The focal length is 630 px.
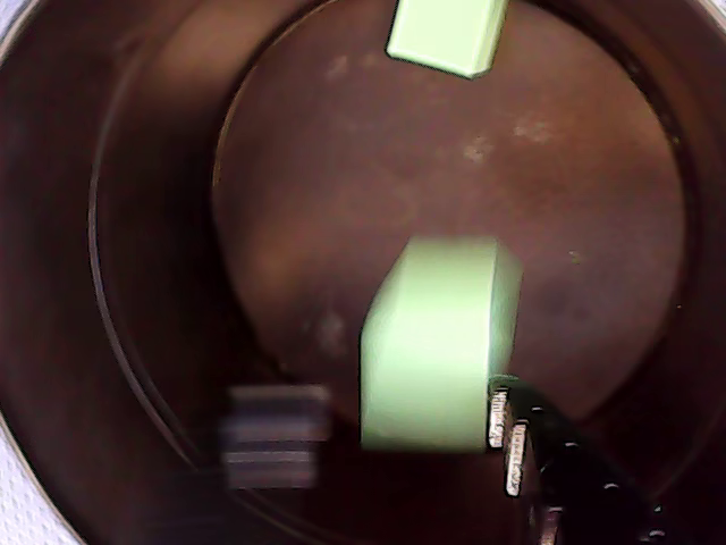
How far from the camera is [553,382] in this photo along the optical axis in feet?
0.661

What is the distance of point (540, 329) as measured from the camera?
0.650 feet

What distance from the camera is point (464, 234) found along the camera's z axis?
19.6 centimetres

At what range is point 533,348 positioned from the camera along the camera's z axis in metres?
0.200

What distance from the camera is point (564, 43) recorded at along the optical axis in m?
0.167

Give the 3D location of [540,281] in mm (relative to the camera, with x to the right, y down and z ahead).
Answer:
(42, 4, 193)

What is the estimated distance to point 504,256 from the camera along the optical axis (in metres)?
0.194

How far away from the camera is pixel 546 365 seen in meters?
0.201

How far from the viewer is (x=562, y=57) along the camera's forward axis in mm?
169

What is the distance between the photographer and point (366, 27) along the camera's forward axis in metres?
0.184
